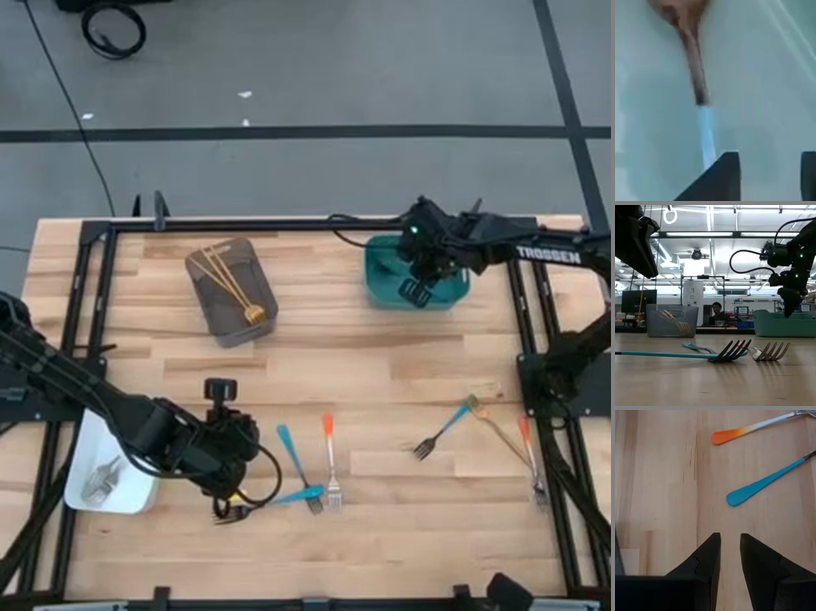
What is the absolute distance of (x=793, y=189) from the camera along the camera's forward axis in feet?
0.566

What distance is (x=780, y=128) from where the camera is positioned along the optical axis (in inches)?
6.77

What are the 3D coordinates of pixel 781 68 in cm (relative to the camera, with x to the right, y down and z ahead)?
(2.8, -1.4, 17.2)

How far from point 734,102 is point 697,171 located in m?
0.032

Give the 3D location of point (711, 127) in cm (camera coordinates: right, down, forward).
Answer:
(-0.1, 1.1, 16.8)

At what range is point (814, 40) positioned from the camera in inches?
6.66

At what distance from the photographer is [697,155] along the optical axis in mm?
167

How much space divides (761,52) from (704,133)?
0.041 m

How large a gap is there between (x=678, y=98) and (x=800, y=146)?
0.056m

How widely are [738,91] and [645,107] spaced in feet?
0.126

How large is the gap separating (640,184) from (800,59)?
0.084 m

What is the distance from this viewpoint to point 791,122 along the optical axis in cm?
17.2

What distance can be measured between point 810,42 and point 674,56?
57mm

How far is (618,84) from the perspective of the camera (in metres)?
0.163

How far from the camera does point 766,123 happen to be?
0.561ft

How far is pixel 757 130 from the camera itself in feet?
0.560

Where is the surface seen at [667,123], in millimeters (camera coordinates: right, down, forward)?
(-19, 9, 166)

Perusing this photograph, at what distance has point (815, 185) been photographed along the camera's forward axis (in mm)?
91
